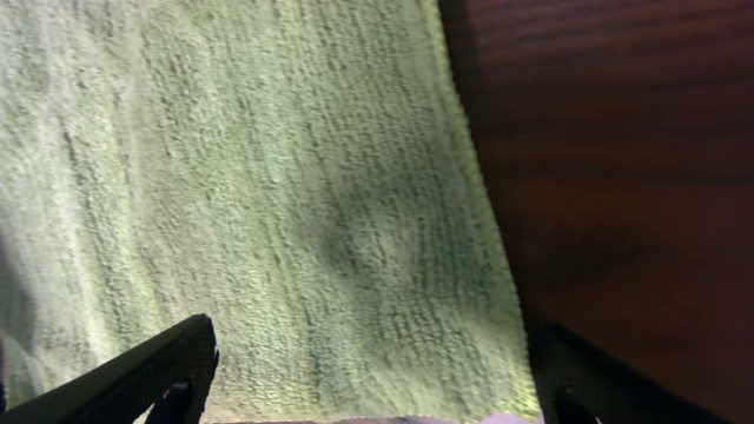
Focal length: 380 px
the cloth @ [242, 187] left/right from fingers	45 millimetres left
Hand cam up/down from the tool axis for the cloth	Up
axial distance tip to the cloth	49 millimetres
